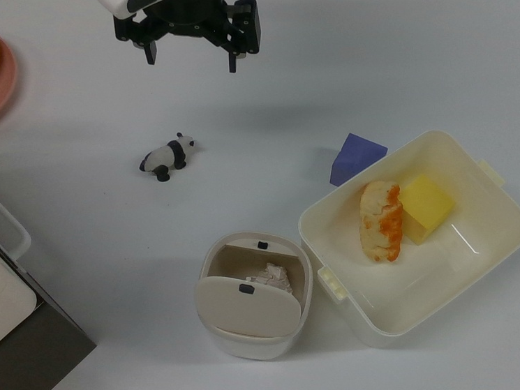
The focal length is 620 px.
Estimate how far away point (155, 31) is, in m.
0.641
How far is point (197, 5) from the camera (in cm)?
57.5
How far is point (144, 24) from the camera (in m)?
0.673
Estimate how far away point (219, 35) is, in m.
0.658
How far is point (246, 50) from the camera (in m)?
0.670
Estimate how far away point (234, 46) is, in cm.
66.7
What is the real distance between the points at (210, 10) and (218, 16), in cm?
2.7
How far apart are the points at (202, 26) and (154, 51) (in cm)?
10.7
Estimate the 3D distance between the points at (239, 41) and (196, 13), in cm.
9.2
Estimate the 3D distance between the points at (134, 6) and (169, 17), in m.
0.070
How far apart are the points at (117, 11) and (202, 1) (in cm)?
9.1
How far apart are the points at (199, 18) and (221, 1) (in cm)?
3.9
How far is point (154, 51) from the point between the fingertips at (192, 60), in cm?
4.4
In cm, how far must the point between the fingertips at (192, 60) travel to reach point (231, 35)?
6.5
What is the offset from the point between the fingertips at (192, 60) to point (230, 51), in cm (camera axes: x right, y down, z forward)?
4.8, 0.0, -4.4
